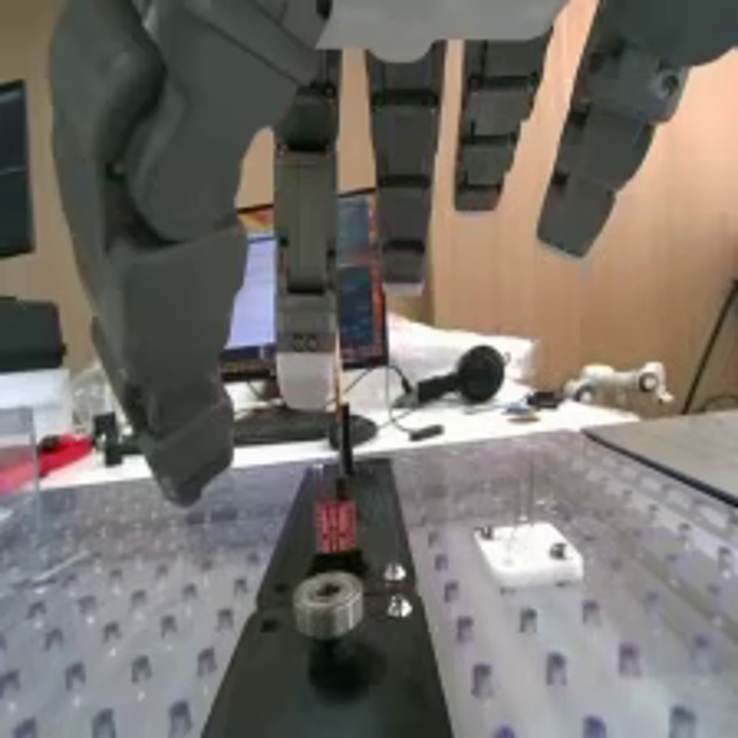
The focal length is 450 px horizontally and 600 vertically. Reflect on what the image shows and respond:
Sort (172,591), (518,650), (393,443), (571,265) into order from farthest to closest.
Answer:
1. (571,265)
2. (393,443)
3. (172,591)
4. (518,650)

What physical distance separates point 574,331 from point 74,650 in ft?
9.106

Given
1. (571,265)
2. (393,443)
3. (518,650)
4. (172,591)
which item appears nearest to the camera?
(518,650)

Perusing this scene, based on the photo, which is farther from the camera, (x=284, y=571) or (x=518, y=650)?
(x=284, y=571)

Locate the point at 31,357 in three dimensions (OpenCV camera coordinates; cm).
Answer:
(-89.4, -2.0, 116.8)

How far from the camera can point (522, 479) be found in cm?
31.1

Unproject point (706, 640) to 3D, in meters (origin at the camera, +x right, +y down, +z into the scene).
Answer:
(0.111, 0.069, 0.150)

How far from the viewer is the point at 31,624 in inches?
8.02

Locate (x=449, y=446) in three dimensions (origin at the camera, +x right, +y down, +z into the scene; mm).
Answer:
(68, 53, 406)

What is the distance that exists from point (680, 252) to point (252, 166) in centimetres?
267.5

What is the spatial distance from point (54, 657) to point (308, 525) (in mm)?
120

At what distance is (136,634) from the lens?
0.188 metres

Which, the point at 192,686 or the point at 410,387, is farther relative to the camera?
the point at 410,387

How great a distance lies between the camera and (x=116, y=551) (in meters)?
0.269

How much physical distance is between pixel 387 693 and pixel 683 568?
5.53 inches

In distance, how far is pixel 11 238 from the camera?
110.8cm

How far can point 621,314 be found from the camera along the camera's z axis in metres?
2.766

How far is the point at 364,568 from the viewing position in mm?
201

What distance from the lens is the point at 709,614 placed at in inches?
6.35

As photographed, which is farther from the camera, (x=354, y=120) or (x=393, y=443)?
(x=354, y=120)

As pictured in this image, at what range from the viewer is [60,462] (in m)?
0.830

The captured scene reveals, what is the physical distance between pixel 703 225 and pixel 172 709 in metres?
3.481

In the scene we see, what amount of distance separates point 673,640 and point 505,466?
19.3 cm
